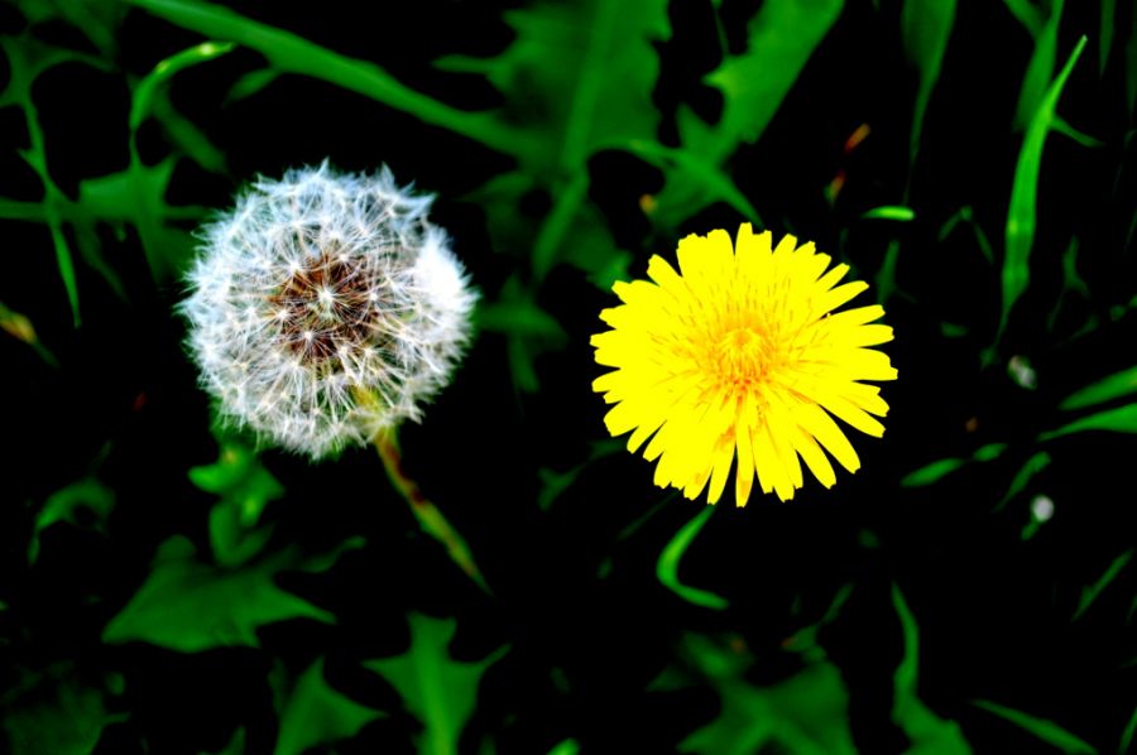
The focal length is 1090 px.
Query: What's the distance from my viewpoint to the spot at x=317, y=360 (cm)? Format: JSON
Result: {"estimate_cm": 15.5}
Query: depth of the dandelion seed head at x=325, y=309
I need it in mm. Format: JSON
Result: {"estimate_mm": 154}
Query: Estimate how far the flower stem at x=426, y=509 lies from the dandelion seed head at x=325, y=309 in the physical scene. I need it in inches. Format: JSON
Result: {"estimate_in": 1.7}
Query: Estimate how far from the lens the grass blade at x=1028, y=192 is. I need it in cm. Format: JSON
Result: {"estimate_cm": 16.3}
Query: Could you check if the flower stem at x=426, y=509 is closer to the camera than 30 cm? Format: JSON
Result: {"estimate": true}
